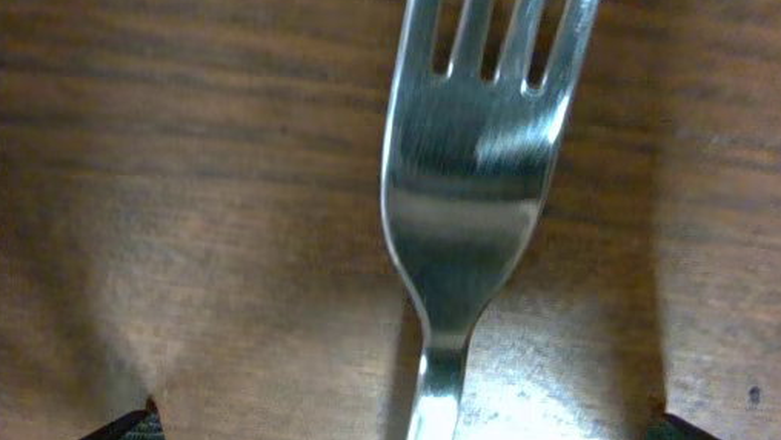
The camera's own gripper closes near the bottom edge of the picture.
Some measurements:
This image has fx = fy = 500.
<question>Which side would I find the glossy slim-handled fork on relative to my fingers, left or right?</question>
<answer>For alignment with the glossy slim-handled fork, the direction of travel is right.</answer>
<question>Vertically, in the tool's frame, how far is it from the tool tip's line to the glossy slim-handled fork?</question>
<answer>In the end effector's frame, the glossy slim-handled fork's up/down displacement from the approach line is 2.3 inches up.</answer>
